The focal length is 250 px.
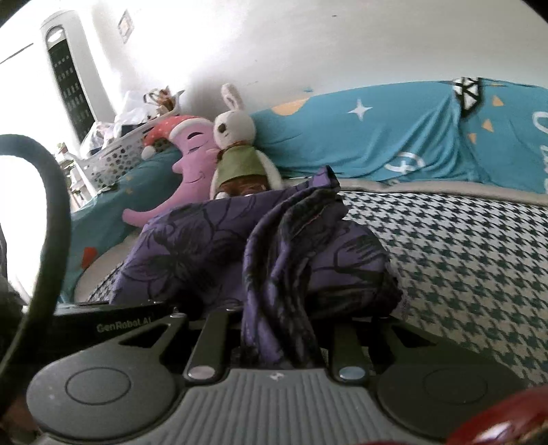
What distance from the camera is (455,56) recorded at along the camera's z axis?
0.292 meters

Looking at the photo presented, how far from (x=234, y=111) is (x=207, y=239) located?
46.3cm

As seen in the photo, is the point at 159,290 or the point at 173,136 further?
the point at 173,136

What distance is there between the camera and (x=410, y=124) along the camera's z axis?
1.181ft

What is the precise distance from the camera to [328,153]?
495 millimetres

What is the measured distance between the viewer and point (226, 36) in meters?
0.573

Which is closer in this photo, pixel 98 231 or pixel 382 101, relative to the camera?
pixel 382 101

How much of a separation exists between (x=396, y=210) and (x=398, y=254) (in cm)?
9.6

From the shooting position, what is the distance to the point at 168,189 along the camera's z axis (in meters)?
0.665

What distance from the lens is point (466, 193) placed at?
1.029ft

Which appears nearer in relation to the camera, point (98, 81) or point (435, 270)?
point (435, 270)

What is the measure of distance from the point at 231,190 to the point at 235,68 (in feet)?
1.408

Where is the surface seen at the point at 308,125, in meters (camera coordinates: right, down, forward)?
(0.068, -0.237, 0.503)

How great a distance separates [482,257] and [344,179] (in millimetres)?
309

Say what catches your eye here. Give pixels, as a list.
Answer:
- tall white appliance (69, 79)

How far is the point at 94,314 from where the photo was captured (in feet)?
0.309

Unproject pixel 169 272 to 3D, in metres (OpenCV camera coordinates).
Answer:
(-0.089, 0.029, 0.199)

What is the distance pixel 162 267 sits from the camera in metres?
0.200
